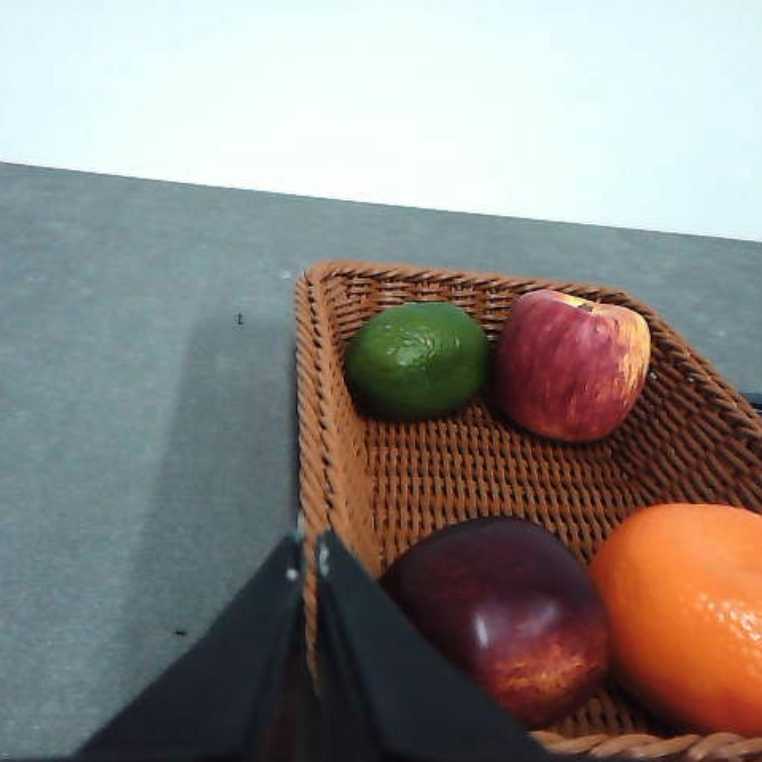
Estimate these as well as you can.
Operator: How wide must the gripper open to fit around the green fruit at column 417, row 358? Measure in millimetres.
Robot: I'd say 71 millimetres.
